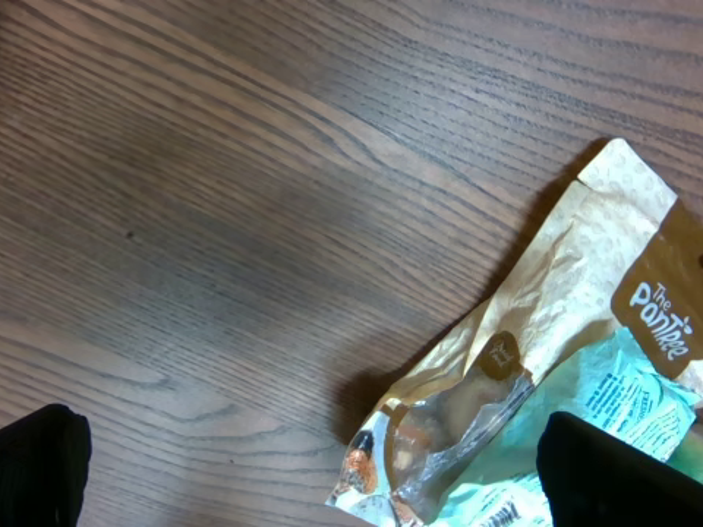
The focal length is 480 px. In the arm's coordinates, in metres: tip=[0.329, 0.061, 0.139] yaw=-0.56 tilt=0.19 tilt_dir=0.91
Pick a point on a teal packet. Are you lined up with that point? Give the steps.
Teal packet: at (605, 387)
Where the gripper would land: (301, 256)
Offset right in the image ≈ 0.129 m
Offset up in the image ≈ -0.042 m
Image right, in the arm's axes = (cos(yaw), sin(yaw)) = (cos(-0.56), sin(-0.56)) = (0.847, -0.531)
Image up, in the arm's axes = (-sin(yaw), cos(yaw)) = (0.531, 0.847)
Move = offset right × image right + offset up × image up = 0.129 × (0.847, -0.531) + (-0.042) × (0.531, 0.847) = (0.087, -0.104) m
Target = tip + move = (0.329, 0.061) + (0.087, -0.104) = (0.416, -0.043) m
Distance to move = √(0.087² + (-0.104)²) = 0.136 m
Lined up (within 0.02 m)? 0.136 ≥ 0.02, so no
